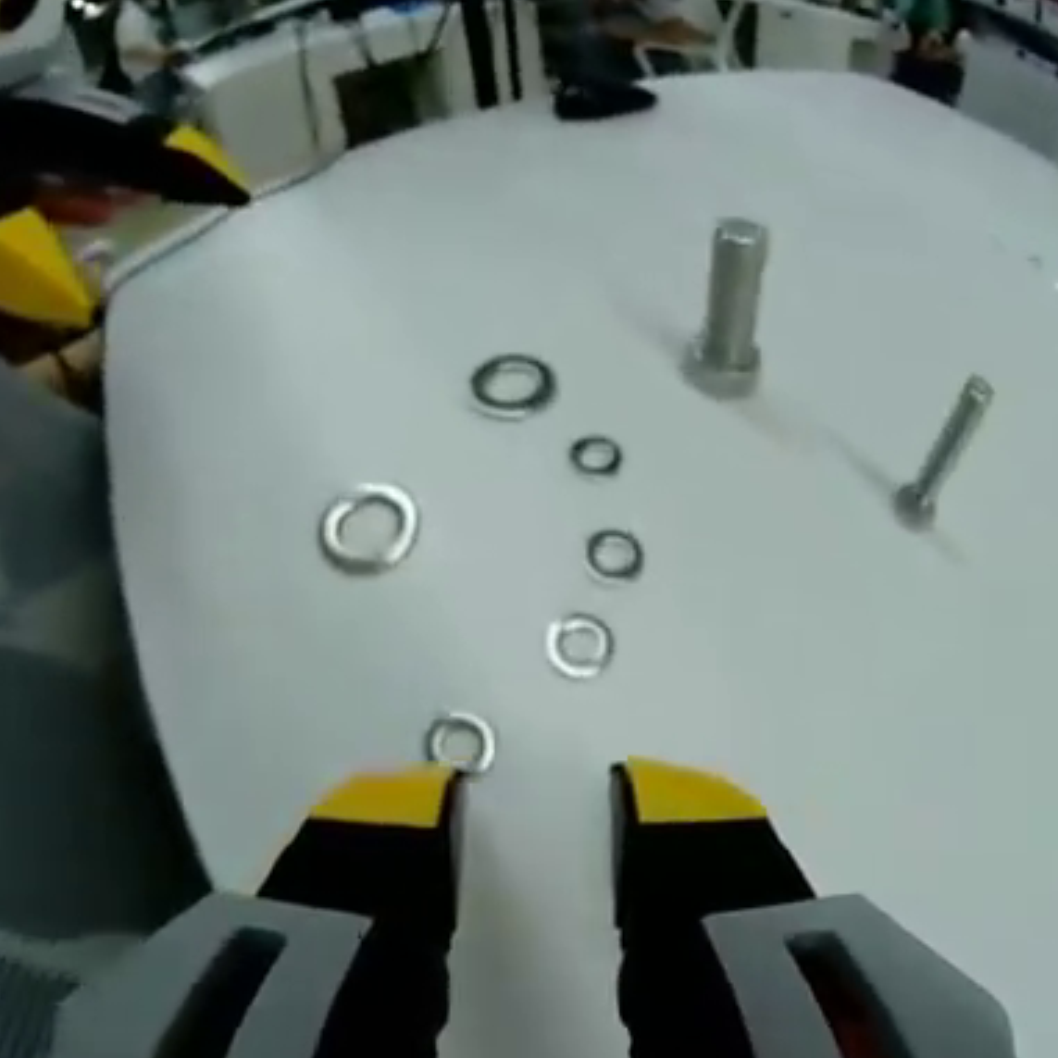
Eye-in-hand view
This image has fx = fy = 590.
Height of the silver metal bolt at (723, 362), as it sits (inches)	2.6
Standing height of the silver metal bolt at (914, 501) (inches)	2.3
